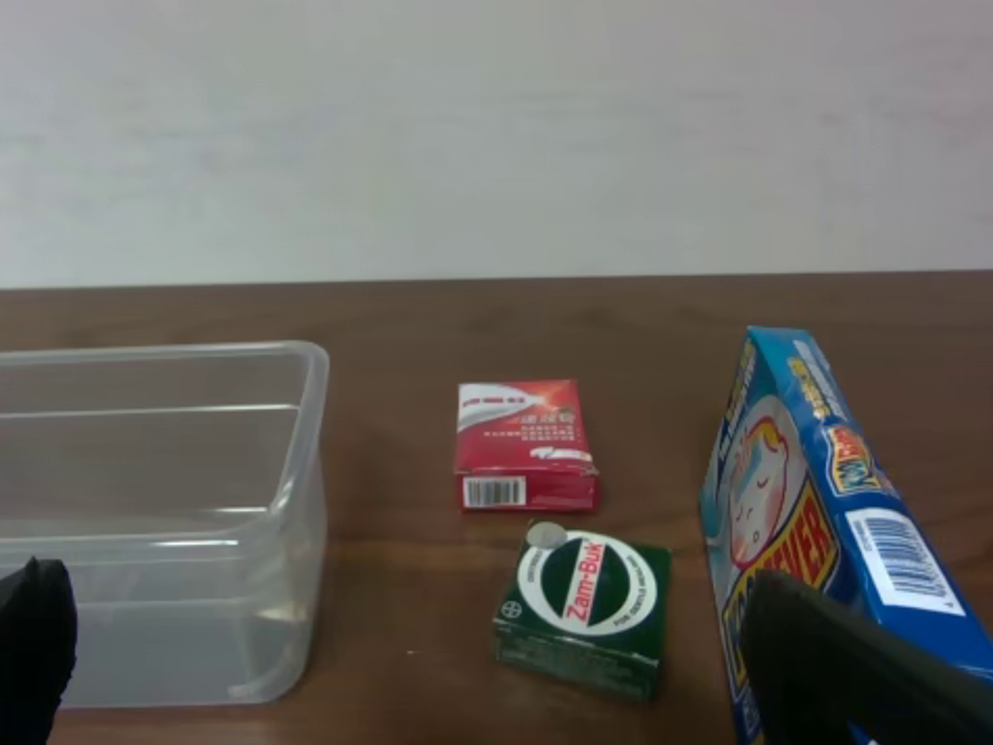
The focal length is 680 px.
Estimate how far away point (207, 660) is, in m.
0.251
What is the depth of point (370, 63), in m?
0.525
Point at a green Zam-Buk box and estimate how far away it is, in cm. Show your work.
Location: (576, 622)
Edge pixels: (510, 591), (664, 627)
Apparent span = sqrt((664 - 510)^2 + (627 - 591)^2) = 158 px
Real span: about 5.9 cm
Depth = focal length * real span / apparent span = 680 * 5.9 / 158 = 25.4 cm
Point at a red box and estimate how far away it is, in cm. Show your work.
Location: (526, 470)
Edge pixels: (457, 445), (587, 445)
Apparent span = 587 - 457 = 130 px
Real span: about 6.5 cm
Depth = focal length * real span / apparent span = 680 * 6.5 / 130 = 34.0 cm
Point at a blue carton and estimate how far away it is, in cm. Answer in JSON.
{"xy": [804, 514], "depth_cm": 21.9}
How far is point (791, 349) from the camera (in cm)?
27.4
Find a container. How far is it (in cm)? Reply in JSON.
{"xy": [113, 460], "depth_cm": 35.3}
